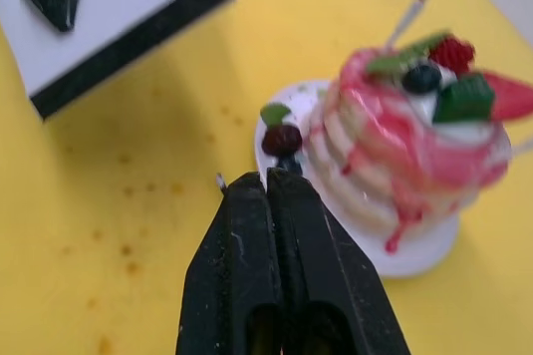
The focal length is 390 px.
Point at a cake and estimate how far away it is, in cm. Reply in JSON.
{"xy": [405, 139], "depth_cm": 16.3}
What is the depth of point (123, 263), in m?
0.172
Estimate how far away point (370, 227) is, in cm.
19.5
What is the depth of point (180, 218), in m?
0.192
